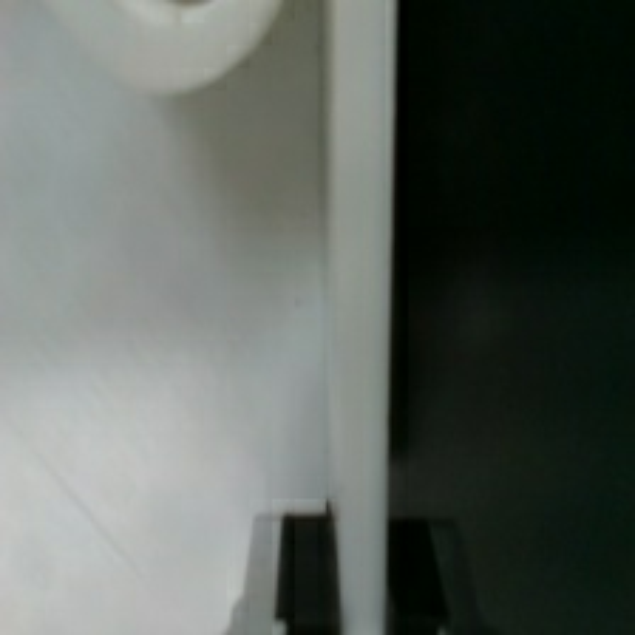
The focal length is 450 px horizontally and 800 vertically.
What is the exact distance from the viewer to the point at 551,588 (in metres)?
0.112

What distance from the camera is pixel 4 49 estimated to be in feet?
0.266

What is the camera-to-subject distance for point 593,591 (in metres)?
0.113

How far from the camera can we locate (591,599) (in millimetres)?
114
